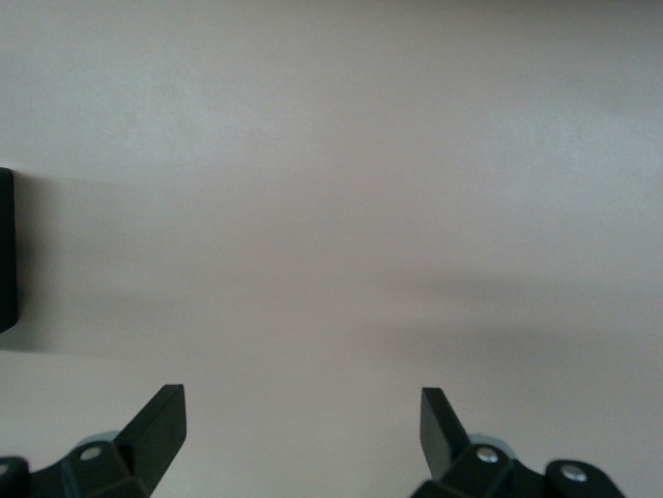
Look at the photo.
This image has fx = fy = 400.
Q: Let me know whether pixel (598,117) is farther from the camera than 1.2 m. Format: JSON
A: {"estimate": false}
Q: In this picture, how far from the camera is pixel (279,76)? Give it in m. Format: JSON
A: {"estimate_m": 0.513}
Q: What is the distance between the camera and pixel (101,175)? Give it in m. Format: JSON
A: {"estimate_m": 0.535}
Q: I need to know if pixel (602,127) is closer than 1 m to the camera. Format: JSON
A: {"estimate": true}
